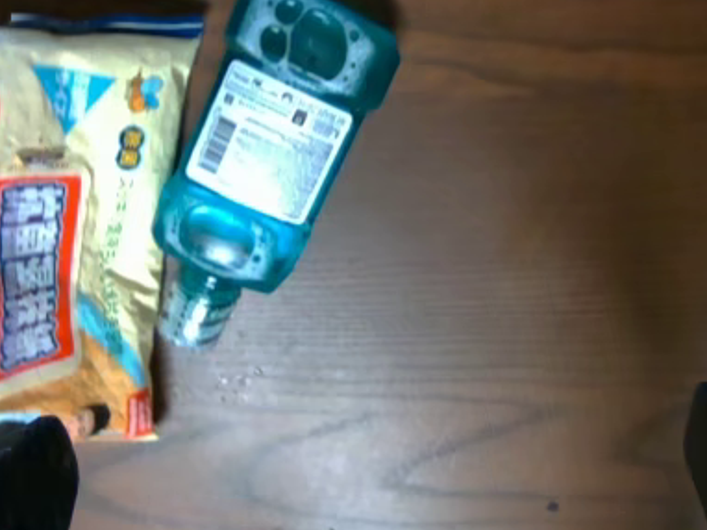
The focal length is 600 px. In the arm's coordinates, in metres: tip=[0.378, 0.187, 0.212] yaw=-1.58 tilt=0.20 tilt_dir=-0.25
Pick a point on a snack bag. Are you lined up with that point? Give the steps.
Snack bag: at (8, 219)
Going straight down, the gripper lands at: (342, 200)
Gap right in the picture ≈ -0.131 m
Gap up in the picture ≈ 0.007 m (as if seen from straight overhead; perspective puts the point's pixel below the landing spot)
Picture right, in the arm's axes = (cos(yaw), sin(yaw)) = (cos(-1.58), sin(-1.58)) = (-0.009, -1.000)
Picture up, in the arm's axes = (-sin(yaw), cos(yaw)) = (1.000, -0.009)
Move = gap right × picture right + gap up × picture up = -0.131 × (-0.009, -1.000) + 0.007 × (1.000, -0.009) = (0.008, 0.131) m
New position = tip + move = (0.378, 0.187) + (0.008, 0.131) = (0.386, 0.318) m
Length of the move = √(0.008² + 0.131²) = 0.131 m
Lined up (within 0.02 m)? 0.131 ≥ 0.02, so no
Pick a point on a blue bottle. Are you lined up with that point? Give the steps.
Blue bottle: at (260, 136)
Going straight down, the gripper lands at: (342, 200)
Gap right in the picture ≈ -0.037 m
Gap up in the picture ≈ 0.036 m
Picture right, in the arm's axes = (cos(yaw), sin(yaw)) = (cos(-1.58), sin(-1.58)) = (-0.009, -1.000)
Picture up, in the arm's axes = (-sin(yaw), cos(yaw)) = (1.000, -0.009)
Move = gap right × picture right + gap up × picture up = -0.037 × (-0.009, -1.000) + 0.036 × (1.000, -0.009) = (0.036, 0.037) m
New position = tip + move = (0.378, 0.187) + (0.036, 0.037) = (0.414, 0.224) m
Length of the move = √(0.036² + 0.037²) = 0.052 m
Lined up (within 0.02 m)? 0.052 ≥ 0.02, so no
